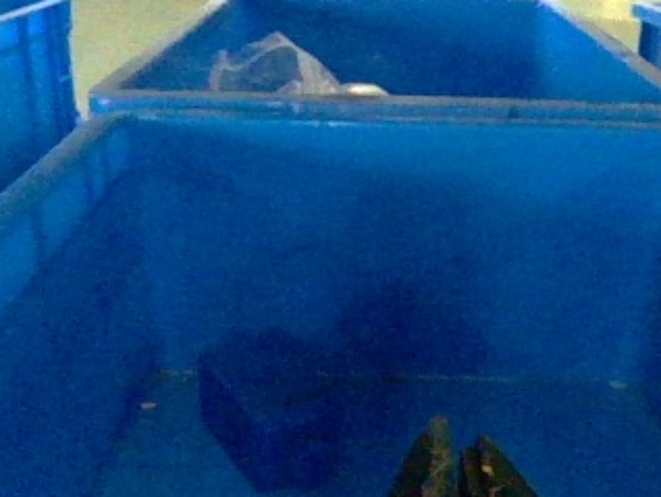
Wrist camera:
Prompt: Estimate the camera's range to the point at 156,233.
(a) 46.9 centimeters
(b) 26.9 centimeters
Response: a

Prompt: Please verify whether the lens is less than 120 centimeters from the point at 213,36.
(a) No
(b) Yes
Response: b

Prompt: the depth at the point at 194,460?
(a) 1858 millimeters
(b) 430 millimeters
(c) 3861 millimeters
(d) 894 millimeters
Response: b

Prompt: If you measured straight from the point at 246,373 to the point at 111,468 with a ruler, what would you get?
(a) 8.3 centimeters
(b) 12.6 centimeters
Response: a

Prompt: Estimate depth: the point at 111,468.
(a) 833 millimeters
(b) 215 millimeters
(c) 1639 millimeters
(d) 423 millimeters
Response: d

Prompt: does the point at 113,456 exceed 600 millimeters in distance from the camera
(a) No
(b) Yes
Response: a

